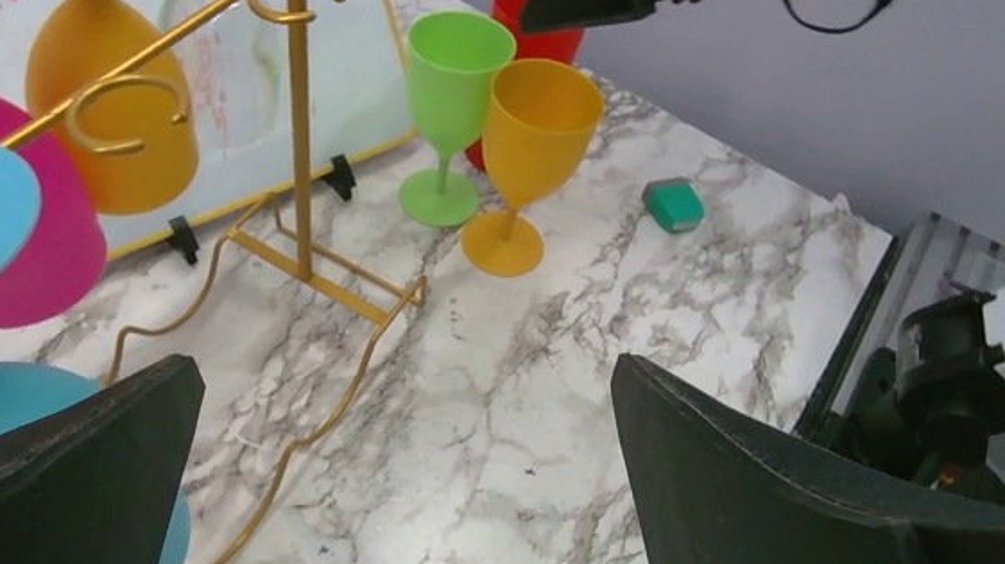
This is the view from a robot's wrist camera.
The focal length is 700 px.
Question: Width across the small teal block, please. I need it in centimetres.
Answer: 4.8 cm

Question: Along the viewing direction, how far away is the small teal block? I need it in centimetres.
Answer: 66.8 cm

